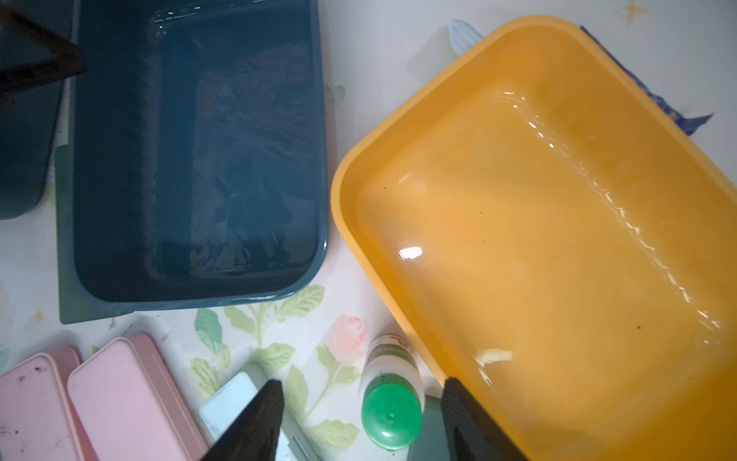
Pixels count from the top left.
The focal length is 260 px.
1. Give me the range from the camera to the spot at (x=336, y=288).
28 cm, roughly.
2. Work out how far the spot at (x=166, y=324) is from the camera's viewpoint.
The depth is 30 cm.
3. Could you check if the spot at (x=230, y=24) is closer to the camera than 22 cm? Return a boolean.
false
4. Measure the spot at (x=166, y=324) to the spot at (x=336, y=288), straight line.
~20 cm
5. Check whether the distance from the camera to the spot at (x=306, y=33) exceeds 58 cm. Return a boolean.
false
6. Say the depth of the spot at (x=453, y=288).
Maybe 26 cm.
